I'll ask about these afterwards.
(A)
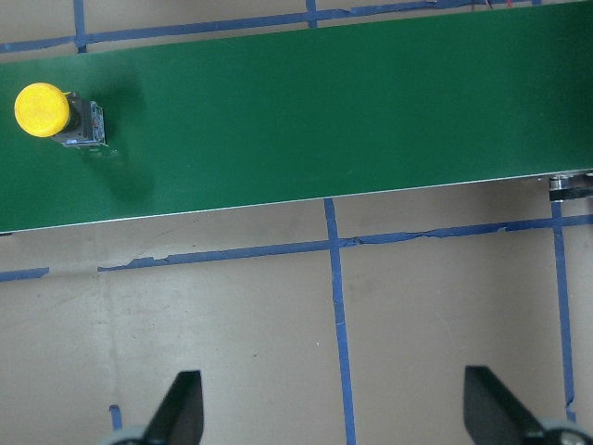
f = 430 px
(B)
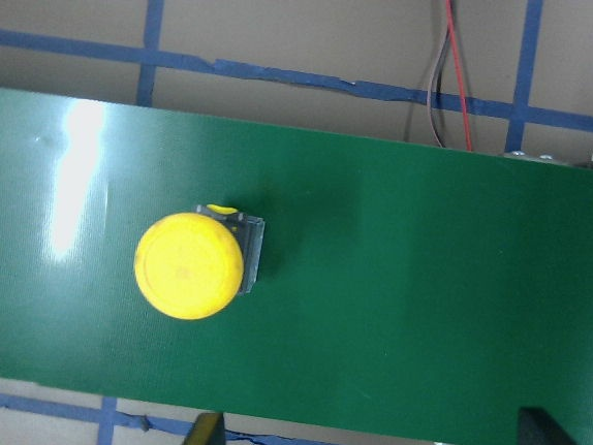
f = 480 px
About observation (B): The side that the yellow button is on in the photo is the left.
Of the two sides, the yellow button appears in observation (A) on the left.
